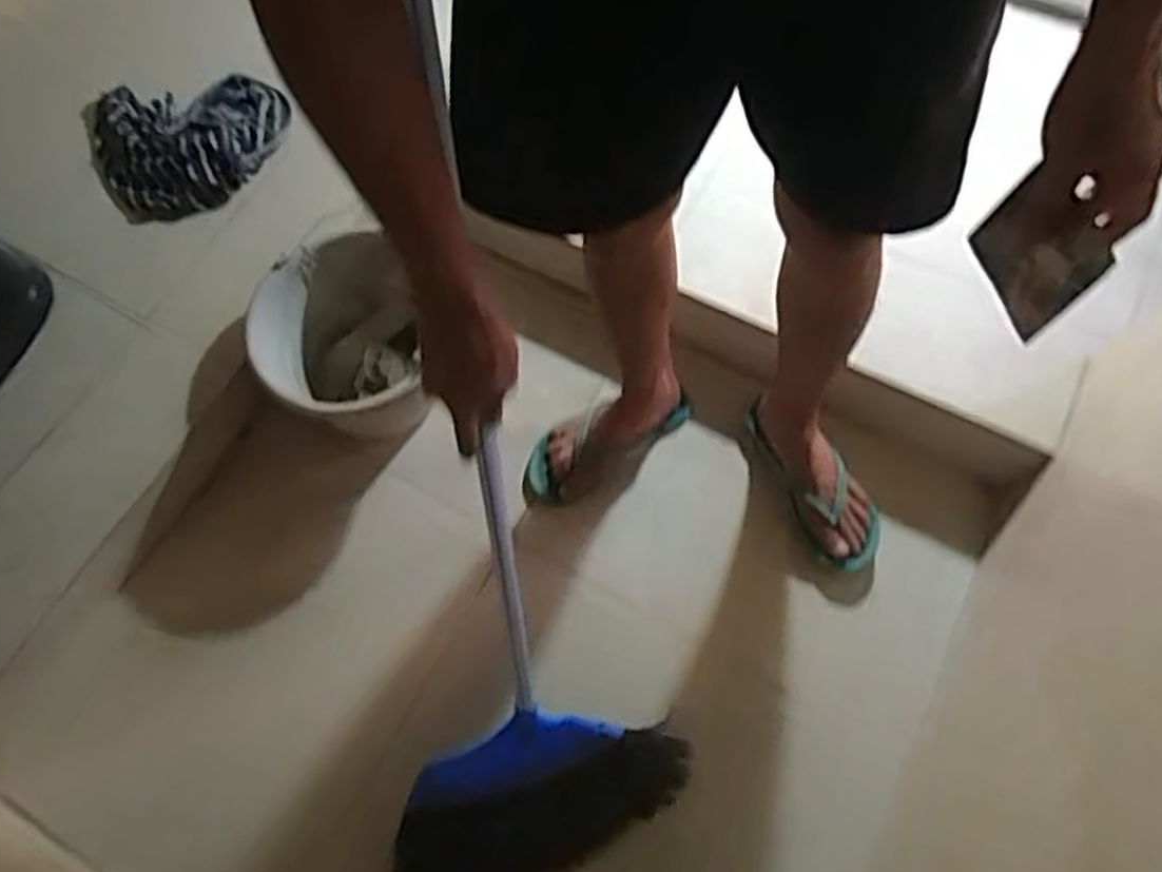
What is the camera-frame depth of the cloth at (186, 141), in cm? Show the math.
Opposite edges: (82, 117), (291, 117)
Actual size across the line of sight ≈ 32.3 cm
Size in the image = 291 - 82 = 209 px
Focal length ≈ 830 px
Depth = focal length * actual size / size in the image = 830 * 32.3 / 209 = 128.3 cm
